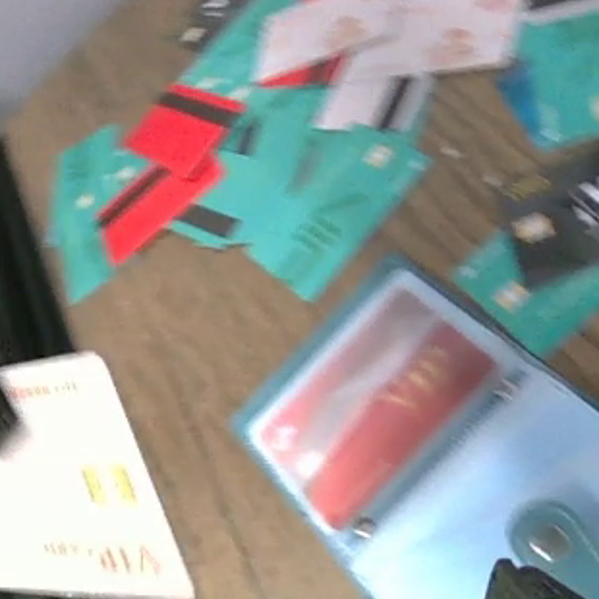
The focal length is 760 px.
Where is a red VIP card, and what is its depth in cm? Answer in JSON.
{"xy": [186, 126], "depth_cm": 46.1}
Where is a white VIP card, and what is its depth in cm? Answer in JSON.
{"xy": [53, 513], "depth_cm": 15.6}
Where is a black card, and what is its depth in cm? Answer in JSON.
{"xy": [569, 213], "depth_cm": 28.9}
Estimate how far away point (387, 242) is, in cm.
33.6
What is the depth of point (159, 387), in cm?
38.0
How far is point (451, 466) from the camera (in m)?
0.265
